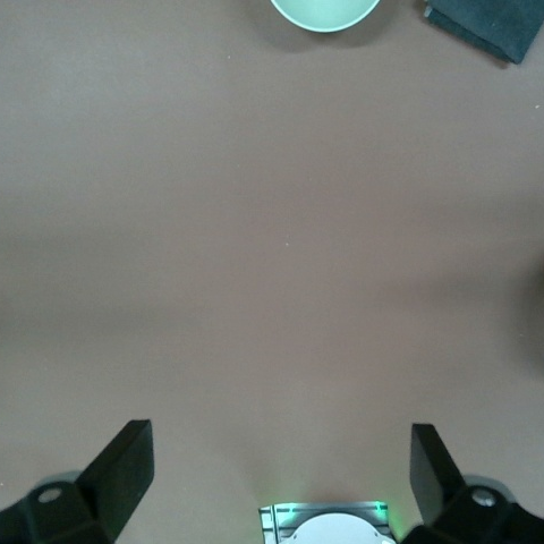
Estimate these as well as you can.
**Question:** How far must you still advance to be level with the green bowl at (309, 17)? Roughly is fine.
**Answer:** around 0.30m

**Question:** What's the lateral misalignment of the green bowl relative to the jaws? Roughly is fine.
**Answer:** 0.01m right

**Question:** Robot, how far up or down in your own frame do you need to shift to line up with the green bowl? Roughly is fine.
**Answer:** 0.28m up

